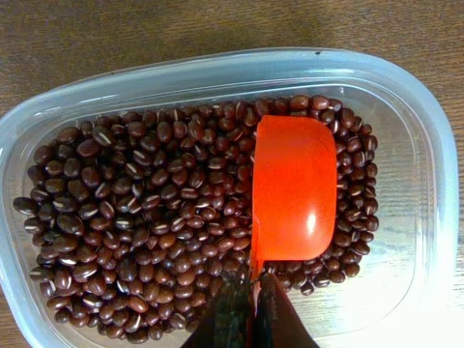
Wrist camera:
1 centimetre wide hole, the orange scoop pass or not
No
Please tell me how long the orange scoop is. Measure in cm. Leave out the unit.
5.3
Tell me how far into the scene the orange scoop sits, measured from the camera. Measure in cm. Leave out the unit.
10.8
